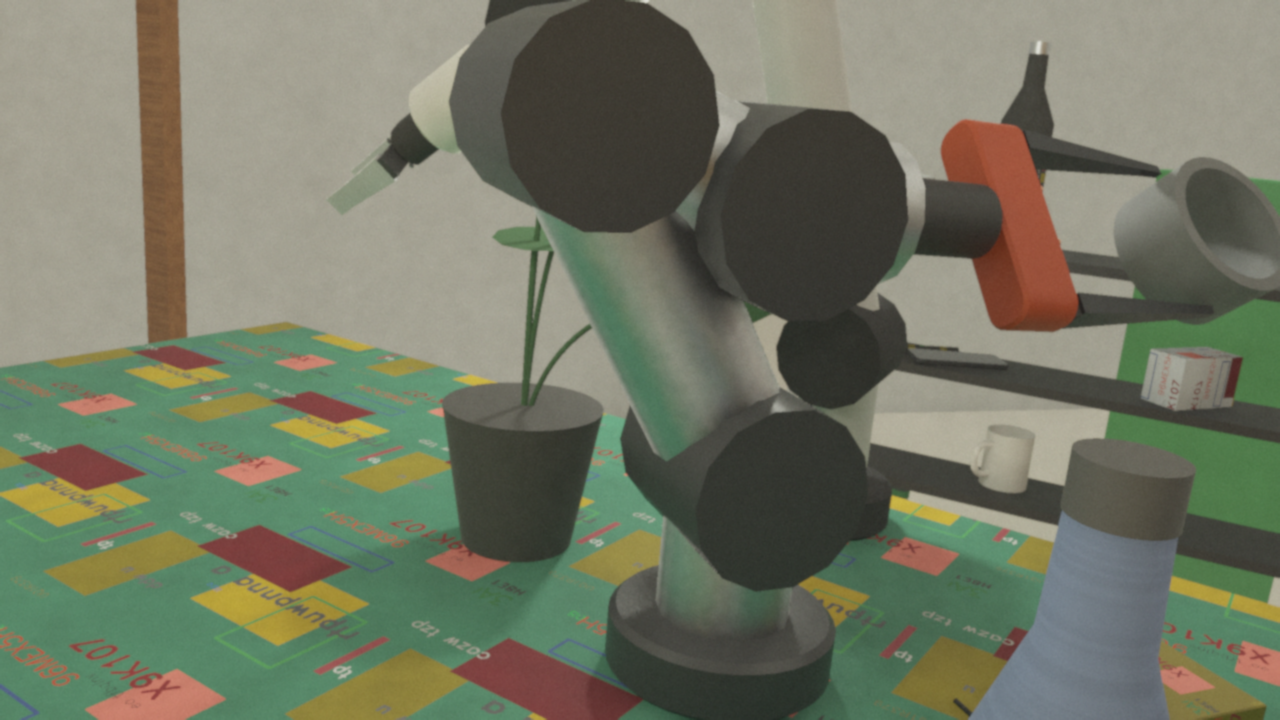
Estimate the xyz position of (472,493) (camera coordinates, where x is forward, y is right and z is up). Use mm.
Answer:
(698, -110, -88)

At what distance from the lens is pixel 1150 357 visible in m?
1.520

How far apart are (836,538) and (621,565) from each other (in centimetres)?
21.2

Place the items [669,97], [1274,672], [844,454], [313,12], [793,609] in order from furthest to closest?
[313,12] → [1274,672] → [793,609] → [844,454] → [669,97]

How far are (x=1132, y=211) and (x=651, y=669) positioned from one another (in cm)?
40.6

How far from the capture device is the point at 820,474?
0.532 meters

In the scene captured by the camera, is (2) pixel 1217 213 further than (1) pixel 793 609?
Yes

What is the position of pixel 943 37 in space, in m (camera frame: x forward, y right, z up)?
(3.755, 1.075, 1.143)

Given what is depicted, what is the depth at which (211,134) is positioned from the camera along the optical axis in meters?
3.118

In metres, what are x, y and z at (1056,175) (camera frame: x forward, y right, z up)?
(4.051, 1.592, 0.705)

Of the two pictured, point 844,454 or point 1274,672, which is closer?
point 844,454

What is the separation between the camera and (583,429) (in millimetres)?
691

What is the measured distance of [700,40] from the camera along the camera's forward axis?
3490 mm

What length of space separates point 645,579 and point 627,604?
0.112 ft

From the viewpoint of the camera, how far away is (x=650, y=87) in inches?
17.60

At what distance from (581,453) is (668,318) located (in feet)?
0.736

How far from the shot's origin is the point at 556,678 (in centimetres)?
57.6

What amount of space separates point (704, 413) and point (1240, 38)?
448.9 cm

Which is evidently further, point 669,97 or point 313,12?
point 313,12

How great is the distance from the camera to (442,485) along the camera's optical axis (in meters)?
0.831

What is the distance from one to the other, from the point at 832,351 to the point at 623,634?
0.939 ft

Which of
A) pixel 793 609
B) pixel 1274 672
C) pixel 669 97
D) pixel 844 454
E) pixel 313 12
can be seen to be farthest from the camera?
pixel 313 12

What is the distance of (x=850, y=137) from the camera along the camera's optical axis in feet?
1.561
